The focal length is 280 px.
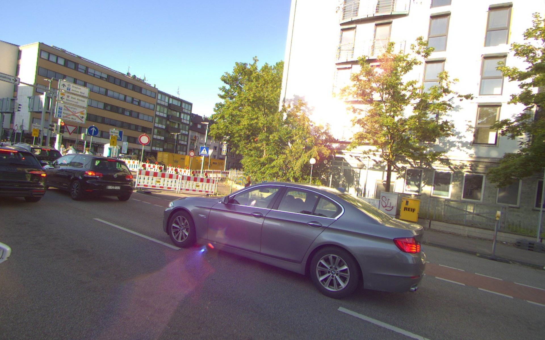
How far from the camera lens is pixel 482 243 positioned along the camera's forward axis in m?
10.8

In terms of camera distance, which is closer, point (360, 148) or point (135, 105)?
point (360, 148)

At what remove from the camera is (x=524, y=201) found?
49.9 ft

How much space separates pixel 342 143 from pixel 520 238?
11.3 metres

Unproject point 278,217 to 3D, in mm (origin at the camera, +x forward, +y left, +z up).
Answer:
(4267, -77, -591)

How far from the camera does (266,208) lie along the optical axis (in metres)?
4.83

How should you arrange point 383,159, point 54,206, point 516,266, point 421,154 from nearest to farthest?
point 54,206 → point 516,266 → point 421,154 → point 383,159

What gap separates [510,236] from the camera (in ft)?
36.4

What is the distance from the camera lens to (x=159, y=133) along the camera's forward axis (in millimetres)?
72538

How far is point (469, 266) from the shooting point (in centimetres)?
721

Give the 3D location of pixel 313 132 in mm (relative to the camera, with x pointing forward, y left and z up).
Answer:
(21232, -3033, 3298)

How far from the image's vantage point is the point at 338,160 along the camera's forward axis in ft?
66.3

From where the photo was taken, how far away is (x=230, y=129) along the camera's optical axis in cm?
2246

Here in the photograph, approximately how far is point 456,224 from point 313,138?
9209mm

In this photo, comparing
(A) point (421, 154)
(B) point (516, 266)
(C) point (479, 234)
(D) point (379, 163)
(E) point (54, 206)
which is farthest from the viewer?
(D) point (379, 163)

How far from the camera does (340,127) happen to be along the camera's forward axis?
773 inches

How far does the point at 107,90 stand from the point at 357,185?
5835 cm

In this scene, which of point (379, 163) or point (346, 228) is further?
point (379, 163)

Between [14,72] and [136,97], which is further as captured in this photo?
[136,97]

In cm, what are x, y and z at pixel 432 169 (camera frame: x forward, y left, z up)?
(1736, -981, 46)

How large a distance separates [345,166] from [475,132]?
25.7 feet

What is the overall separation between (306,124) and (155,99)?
60958mm

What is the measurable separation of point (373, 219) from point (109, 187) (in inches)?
335
